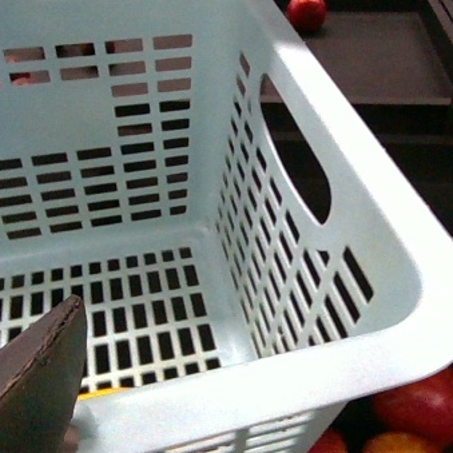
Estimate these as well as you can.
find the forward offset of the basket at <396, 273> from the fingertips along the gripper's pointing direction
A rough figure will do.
I'd say 7 cm.
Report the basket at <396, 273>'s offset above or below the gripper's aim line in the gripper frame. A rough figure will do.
It's 4 cm down in the gripper's frame.
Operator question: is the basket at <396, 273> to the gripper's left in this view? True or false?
False
